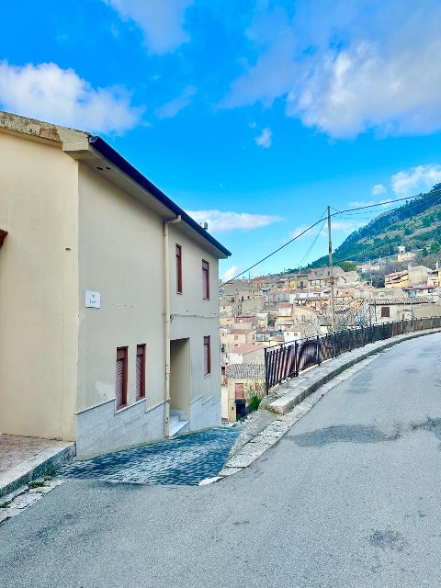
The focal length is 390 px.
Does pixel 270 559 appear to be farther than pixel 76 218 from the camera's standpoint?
No

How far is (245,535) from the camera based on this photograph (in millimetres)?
3523

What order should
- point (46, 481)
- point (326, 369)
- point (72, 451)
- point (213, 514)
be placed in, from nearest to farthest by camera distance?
point (213, 514), point (46, 481), point (72, 451), point (326, 369)

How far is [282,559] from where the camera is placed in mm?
3133

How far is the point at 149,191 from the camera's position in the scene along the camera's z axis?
8969mm

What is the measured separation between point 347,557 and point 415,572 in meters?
0.49

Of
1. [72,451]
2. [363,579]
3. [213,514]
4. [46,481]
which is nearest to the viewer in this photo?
[363,579]

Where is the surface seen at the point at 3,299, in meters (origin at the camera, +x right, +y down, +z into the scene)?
(-3.75, 0.09, 6.79)

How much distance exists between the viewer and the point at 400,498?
412cm

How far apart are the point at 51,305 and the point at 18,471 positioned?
264 cm

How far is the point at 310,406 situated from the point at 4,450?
19.0 ft

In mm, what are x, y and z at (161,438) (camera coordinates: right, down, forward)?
(-1551, 3788, 10312)

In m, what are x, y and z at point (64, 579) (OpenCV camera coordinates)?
(-1.19, 2.19, 3.02)

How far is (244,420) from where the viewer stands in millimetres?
8328

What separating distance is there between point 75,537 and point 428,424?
5.72m

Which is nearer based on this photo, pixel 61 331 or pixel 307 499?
pixel 307 499

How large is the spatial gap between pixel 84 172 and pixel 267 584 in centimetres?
650

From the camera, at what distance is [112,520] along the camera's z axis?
393 centimetres

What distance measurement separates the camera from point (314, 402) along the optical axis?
28.8 feet

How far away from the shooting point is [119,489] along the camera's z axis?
4.75 meters

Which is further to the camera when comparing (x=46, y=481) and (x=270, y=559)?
(x=46, y=481)

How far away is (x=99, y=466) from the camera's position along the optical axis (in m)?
5.92

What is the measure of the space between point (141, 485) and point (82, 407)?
2198mm
